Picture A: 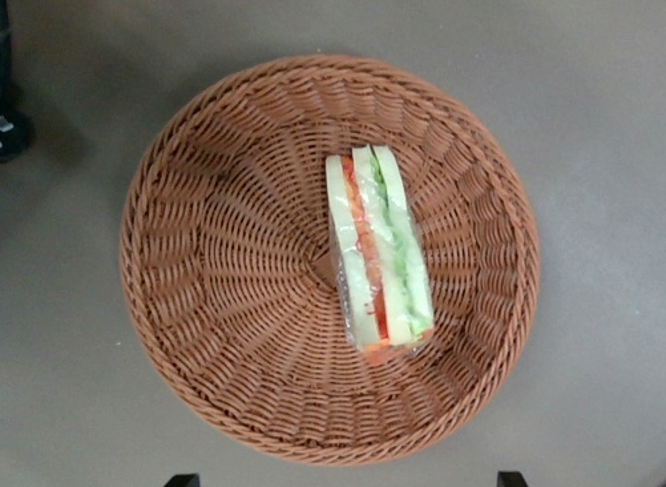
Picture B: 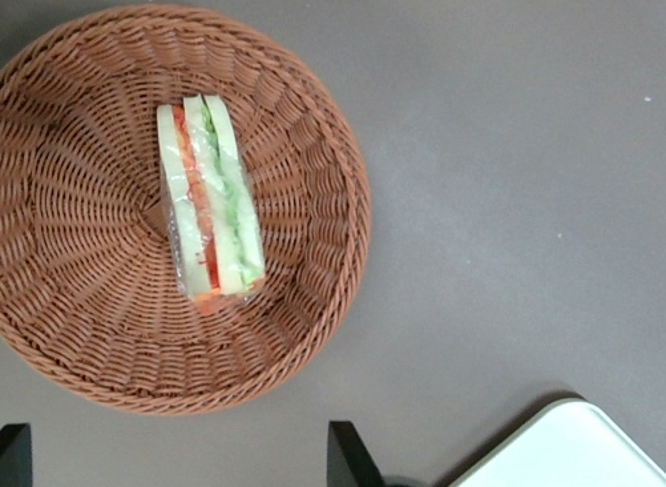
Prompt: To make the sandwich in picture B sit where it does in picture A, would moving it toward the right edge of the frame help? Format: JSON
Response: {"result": "yes"}

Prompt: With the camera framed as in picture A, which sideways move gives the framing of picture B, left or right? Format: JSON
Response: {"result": "right"}

